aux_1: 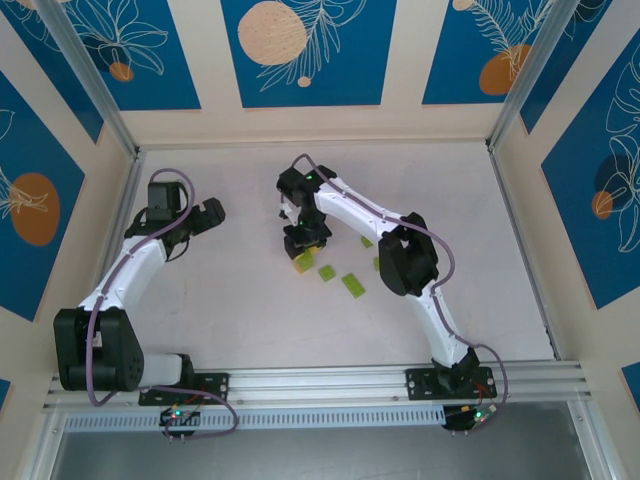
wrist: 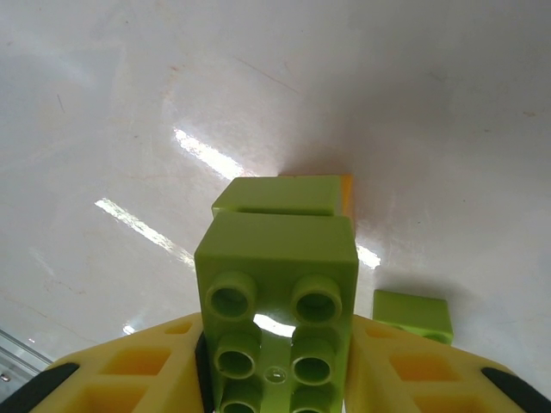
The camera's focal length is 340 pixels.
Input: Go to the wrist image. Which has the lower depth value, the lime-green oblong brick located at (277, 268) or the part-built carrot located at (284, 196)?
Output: It looks like the lime-green oblong brick is nearer.
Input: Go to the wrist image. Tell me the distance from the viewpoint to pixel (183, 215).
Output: Roughly 16.8 centimeters from the viewpoint.
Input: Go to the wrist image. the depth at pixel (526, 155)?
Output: Somewhere near 11.4 centimeters.
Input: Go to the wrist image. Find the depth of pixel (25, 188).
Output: I'd say 19.2 centimeters.
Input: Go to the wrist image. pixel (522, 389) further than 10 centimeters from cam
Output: No.
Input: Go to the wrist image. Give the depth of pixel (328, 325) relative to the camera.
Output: It's 6.9 centimeters away.
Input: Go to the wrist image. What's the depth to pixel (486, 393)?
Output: Its depth is about 5.6 centimeters.
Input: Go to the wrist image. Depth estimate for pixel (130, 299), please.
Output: I'd estimate 21.5 centimeters.
